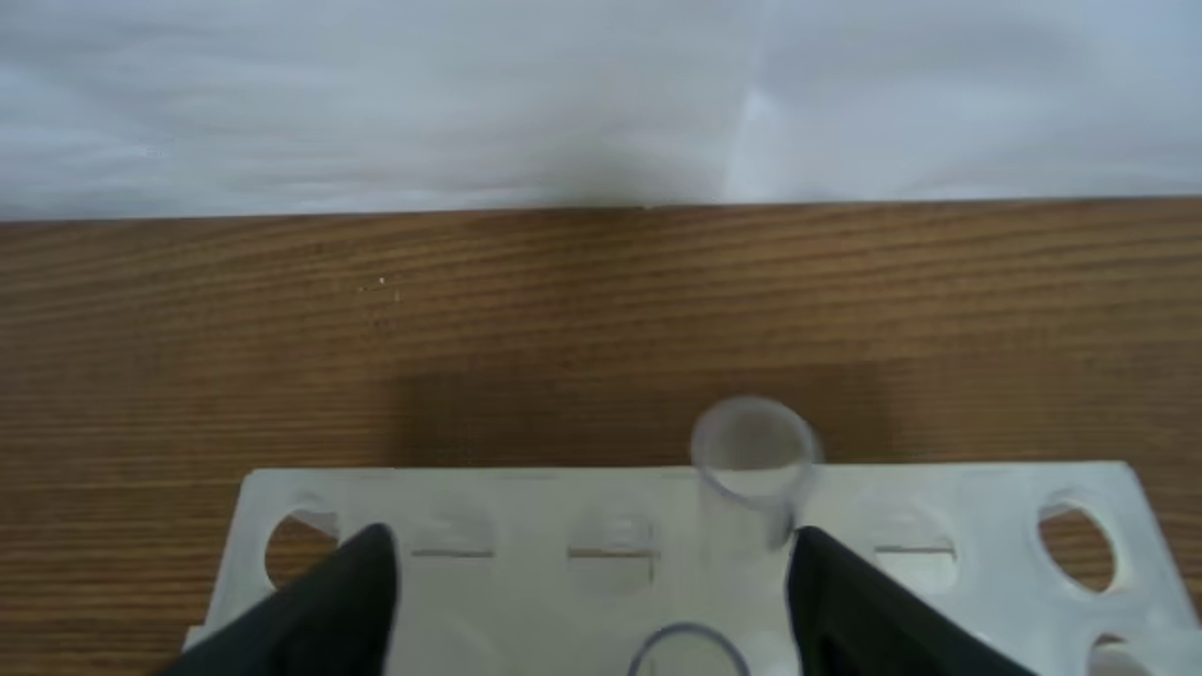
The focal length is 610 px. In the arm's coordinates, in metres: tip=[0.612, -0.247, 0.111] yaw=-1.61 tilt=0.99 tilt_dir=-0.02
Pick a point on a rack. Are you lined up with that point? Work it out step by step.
Rack: at (491, 545)
Going straight down, the gripper lands at: (593, 579)
Offset right in the image ≈ -0.019 m
Offset up in the image ≈ 0.005 m
Image right, in the arm's axes = (cos(yaw), sin(yaw)) = (cos(-1.61), sin(-1.61)) = (-0.039, -0.999)
Image up, in the arm's axes = (-sin(yaw), cos(yaw)) = (0.999, -0.039)
Move = offset right × image right + offset up × image up = -0.019 × (-0.039, -0.999) + 0.005 × (0.999, -0.039) = (0.006, 0.019) m
New position = tip + move = (0.612, -0.247) + (0.006, 0.019) = (0.618, -0.228) m
Distance to move = √(0.006² + 0.019²) = 0.01992 m
Lined up (within 0.02 m)? 0.01992 < 0.02, so yes
